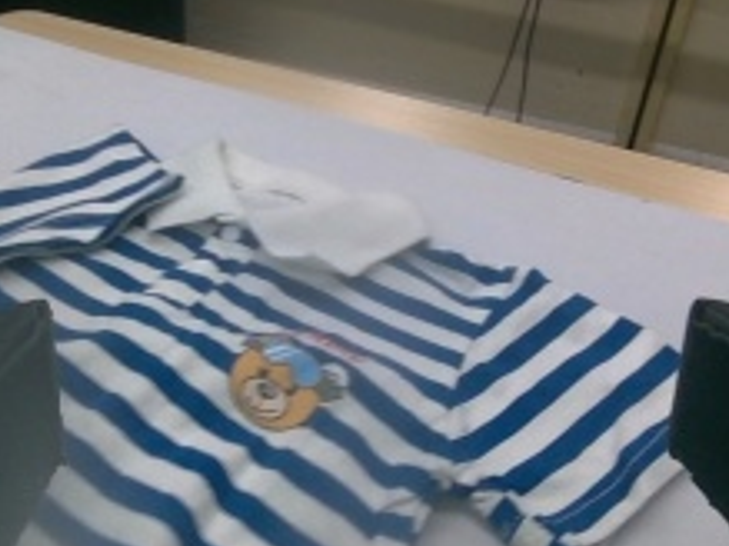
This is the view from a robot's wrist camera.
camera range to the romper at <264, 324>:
270 millimeters
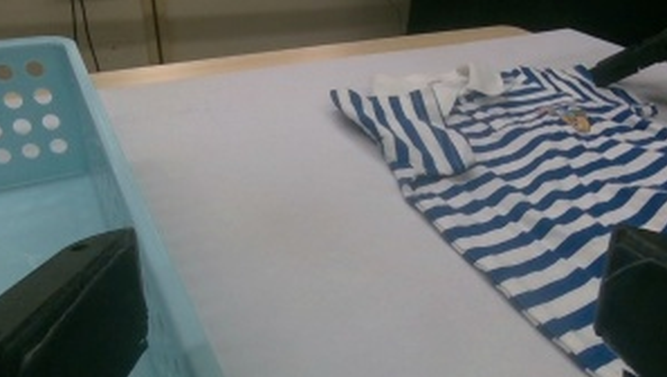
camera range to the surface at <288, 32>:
1702 millimeters
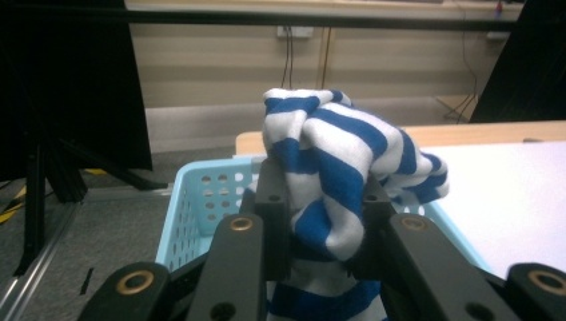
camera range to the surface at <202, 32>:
1259 millimeters
